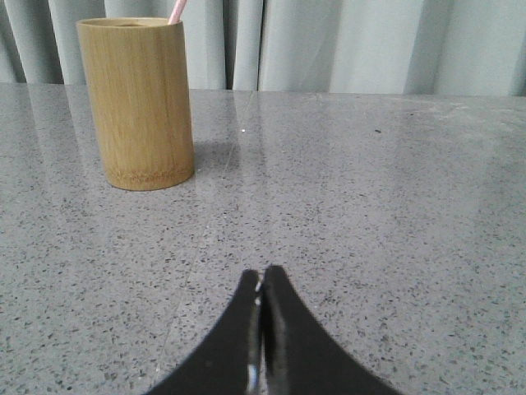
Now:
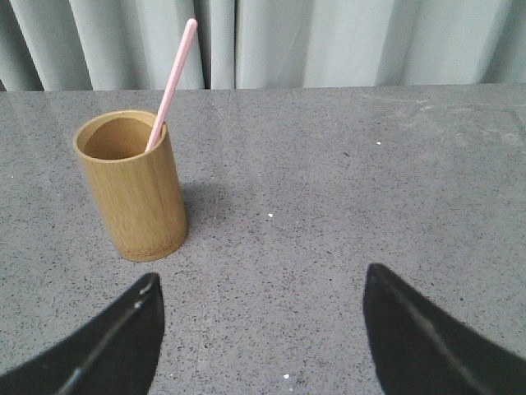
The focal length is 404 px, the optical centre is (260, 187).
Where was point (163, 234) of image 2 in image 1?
[165, 152]
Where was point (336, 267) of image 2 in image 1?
[372, 206]
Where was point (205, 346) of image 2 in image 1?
[202, 261]
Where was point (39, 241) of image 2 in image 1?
[22, 171]
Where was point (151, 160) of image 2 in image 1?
[160, 39]
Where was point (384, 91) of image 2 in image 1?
[414, 97]
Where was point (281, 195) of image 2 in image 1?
[304, 154]
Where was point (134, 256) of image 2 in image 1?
[127, 181]
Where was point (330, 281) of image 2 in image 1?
[366, 216]
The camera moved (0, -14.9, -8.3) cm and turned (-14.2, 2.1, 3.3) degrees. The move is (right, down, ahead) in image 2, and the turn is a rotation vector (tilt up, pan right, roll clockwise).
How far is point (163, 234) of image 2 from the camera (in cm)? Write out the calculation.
Same point in image 1: (165, 152)
Lens distortion: small
With the camera's turn undone = (165, 152) rotated by (14.2, -2.1, -3.3) degrees = (139, 52)
Shift in y = 52 - 234 = -182 px
Pixels from centre = 52 - 187 = -135 px
Depth = (focal length * move down - pixels from centre * move ahead) / shift = (404 * (-14.9) - (-135) * (-8.3)) / (-182) = (-6019.6 - 1120.5) / (-182) = -7140.1 / (-182) = 39.2 cm
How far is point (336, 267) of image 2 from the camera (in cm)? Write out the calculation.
Same point in image 1: (372, 206)
Lens distortion: small
With the camera's turn undone = (372, 206) rotated by (14.2, -2.1, -3.3) degrees = (356, 99)
Shift in y = 99 - 267 = -168 px
Pixels from centre = 99 - 187 = -88 px
Depth = (focal length * move down - pixels from centre * move ahead) / shift = (404 * (-14.9) - (-88) * (-8.3)) / (-168) = (-6019.6 - 730.4) / (-168) = -6750 / (-168) = 40.2 cm
